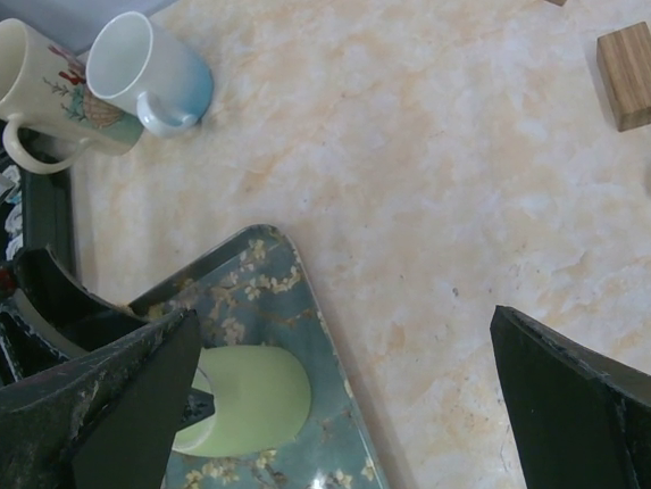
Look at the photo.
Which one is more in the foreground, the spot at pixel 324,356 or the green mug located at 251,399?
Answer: the green mug located at 251,399
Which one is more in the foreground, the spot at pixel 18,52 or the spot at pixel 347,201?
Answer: the spot at pixel 347,201
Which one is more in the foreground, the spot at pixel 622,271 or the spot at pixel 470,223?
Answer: the spot at pixel 622,271
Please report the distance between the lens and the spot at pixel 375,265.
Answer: 0.398 meters
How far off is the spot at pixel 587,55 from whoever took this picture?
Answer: 0.349 meters
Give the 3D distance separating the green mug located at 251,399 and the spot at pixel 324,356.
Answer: 0.078 meters
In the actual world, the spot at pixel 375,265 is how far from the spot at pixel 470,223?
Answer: 0.083 meters
